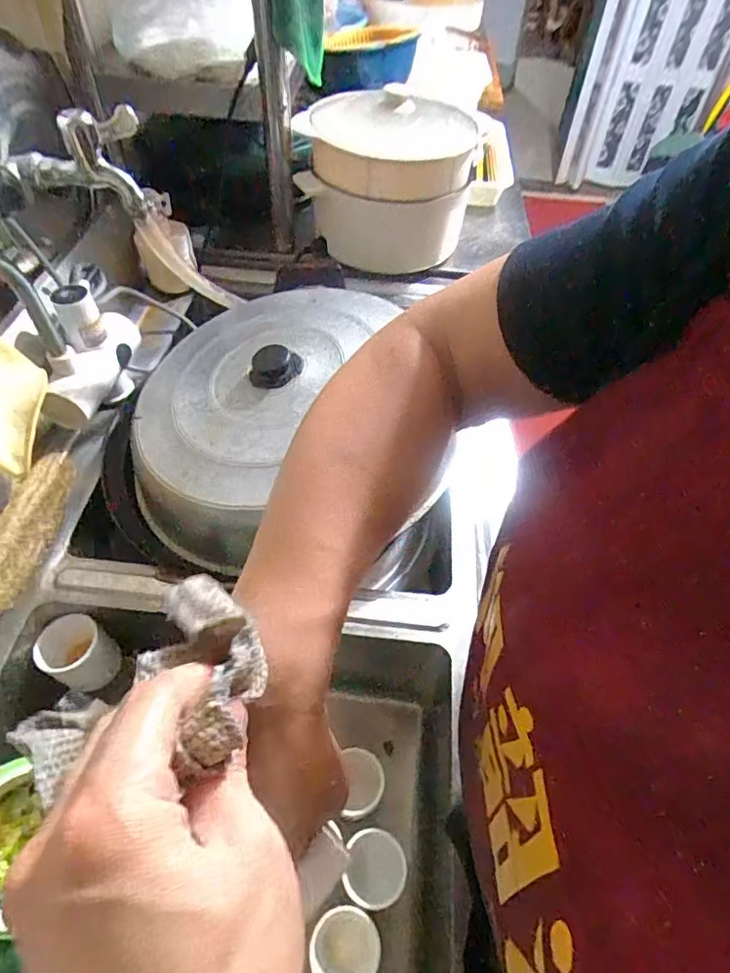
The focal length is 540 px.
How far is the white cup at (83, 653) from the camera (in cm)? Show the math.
Edges: (46, 625), (107, 686)
Actual size: about 8.6 cm
Apparent size = sqrt((107 - 46)^2 + (686 - 625)^2) = 86 px
Depth = focal length * actual size / apparent size = 540 * 8.6 / 86 = 54.0 cm
